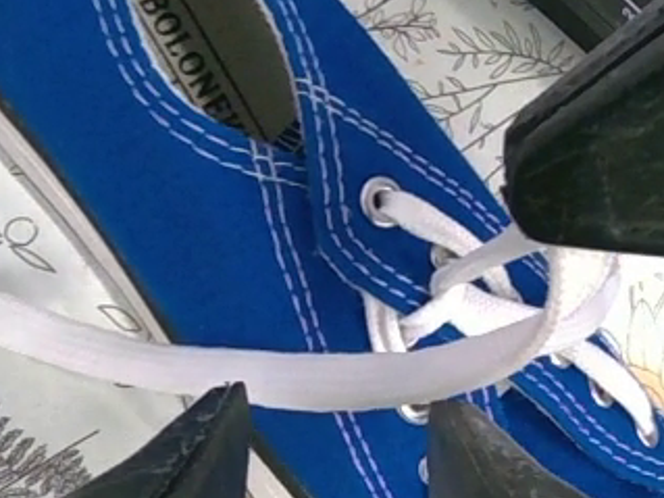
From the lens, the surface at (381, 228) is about 6.4 inches away.
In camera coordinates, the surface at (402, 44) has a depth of 9.5 inches.
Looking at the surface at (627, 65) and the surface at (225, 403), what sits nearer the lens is the surface at (627, 65).
